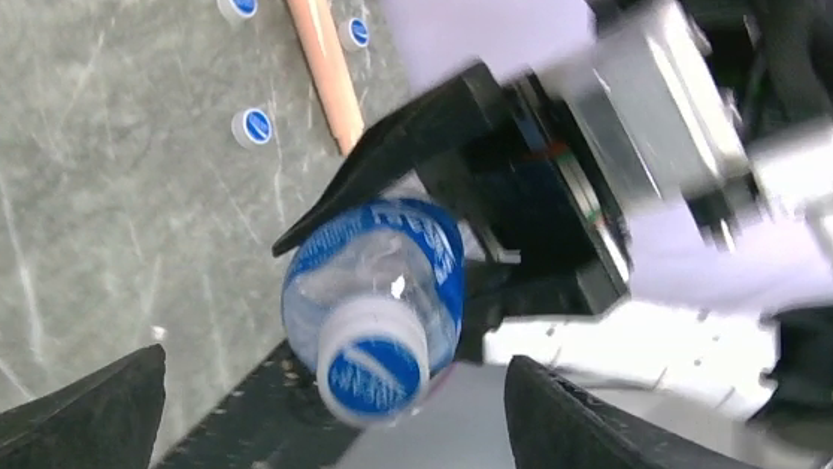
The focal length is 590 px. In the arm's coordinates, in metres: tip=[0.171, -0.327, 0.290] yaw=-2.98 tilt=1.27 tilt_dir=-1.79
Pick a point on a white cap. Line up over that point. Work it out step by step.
White cap: at (370, 353)
Going straight down, the gripper lands at: (334, 362)
Offset right in the picture ≈ 0.005 m
Offset up in the picture ≈ 0.002 m
Picture right, in the arm's axes = (cos(yaw), sin(yaw)) = (cos(-2.98), sin(-2.98)) = (-0.987, -0.161)
Picture up, in the arm's axes = (-sin(yaw), cos(yaw)) = (0.161, -0.987)
Move = offset right × picture right + offset up × picture up = 0.005 × (-0.987, -0.161) + 0.002 × (0.161, -0.987) = (-0.005, -0.003) m
Goal = tip + move = (0.171, -0.327) + (-0.005, -0.003) = (0.166, -0.330) m
Length of the move = √((-0.005)² + (-0.003)²) = 0.006 m
Already lined up (within 0.02 m)? 0.006 < 0.02, so yes
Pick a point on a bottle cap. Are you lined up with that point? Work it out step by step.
Bottle cap: at (251, 126)
Going straight down, the gripper lands at: (334, 362)
Offset right in the picture ≈ 0.162 m (measured parallel to the ground, though from here the point appears left of the landing spot)
Offset up in the picture ≈ 0.217 m
Picture right, in the arm's axes = (cos(yaw), sin(yaw)) = (cos(-2.98), sin(-2.98)) = (-0.987, -0.161)
Picture up, in the arm's axes = (-sin(yaw), cos(yaw)) = (0.161, -0.987)
Move = offset right × picture right + offset up × picture up = 0.162 × (-0.987, -0.161) + 0.217 × (0.161, -0.987) = (-0.125, -0.240) m
Goal = tip + move = (0.171, -0.327) + (-0.125, -0.240) = (0.046, -0.567) m
Length of the move = √((-0.125)² + (-0.240)²) = 0.271 m
Lined up (within 0.02 m)? 0.271 ≥ 0.02, so no
